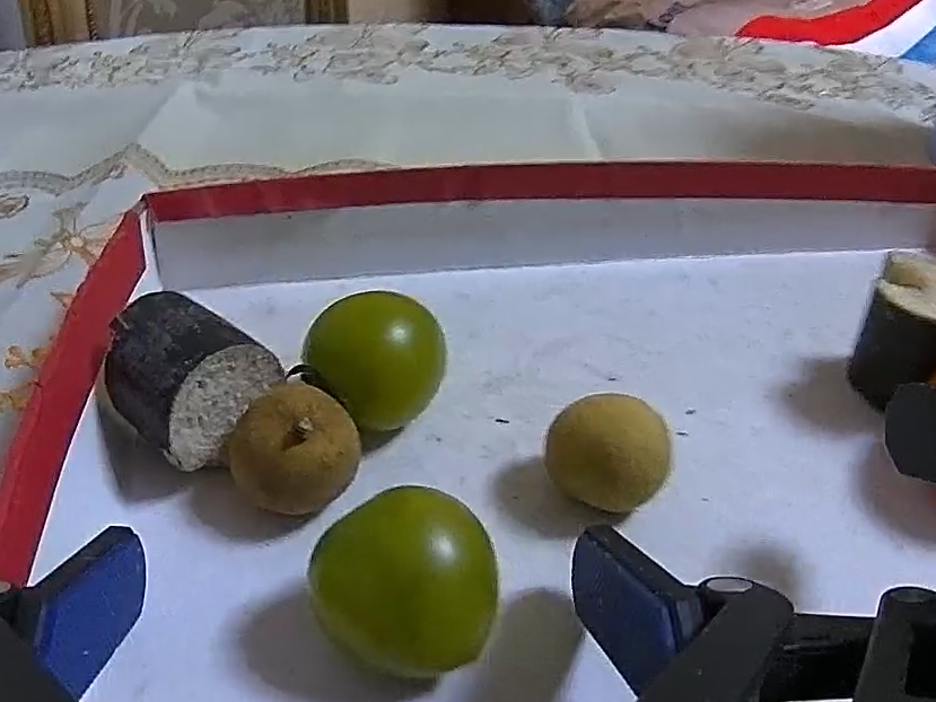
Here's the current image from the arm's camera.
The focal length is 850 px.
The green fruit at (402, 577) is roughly 33 millimetres across.
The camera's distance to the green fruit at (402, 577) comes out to 137 millimetres.
